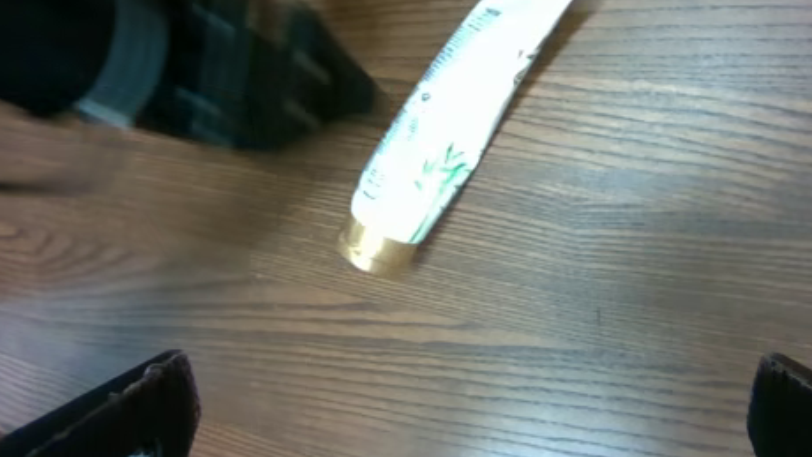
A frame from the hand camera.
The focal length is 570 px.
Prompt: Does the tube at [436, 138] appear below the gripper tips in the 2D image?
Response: no

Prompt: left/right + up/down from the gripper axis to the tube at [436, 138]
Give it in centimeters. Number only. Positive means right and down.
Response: (-2.1, 4.9)

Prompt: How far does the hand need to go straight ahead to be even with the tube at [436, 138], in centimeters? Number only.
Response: 24.1

